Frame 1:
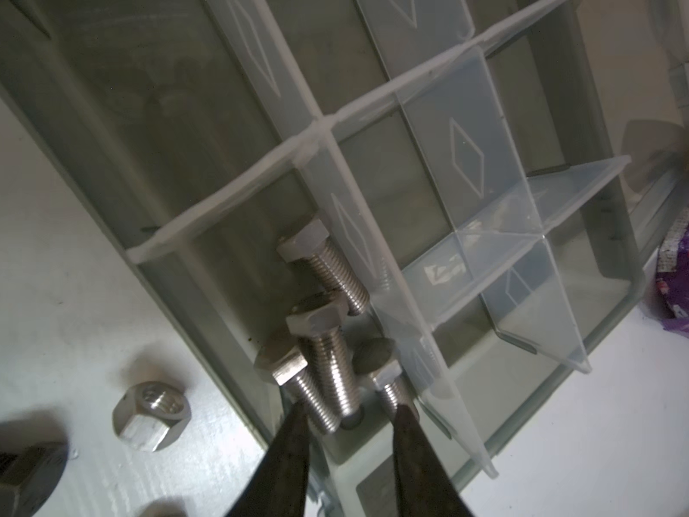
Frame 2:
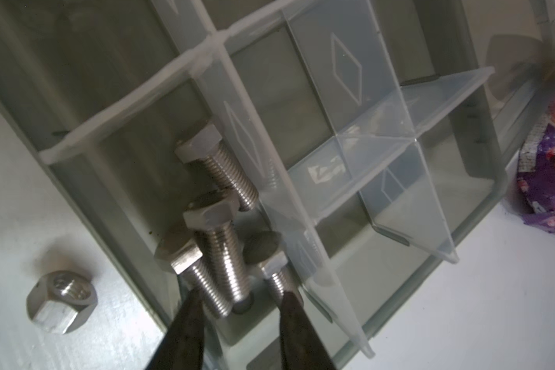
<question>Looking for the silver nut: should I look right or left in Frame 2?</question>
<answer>Left.</answer>
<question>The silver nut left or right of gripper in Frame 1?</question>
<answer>Left.</answer>
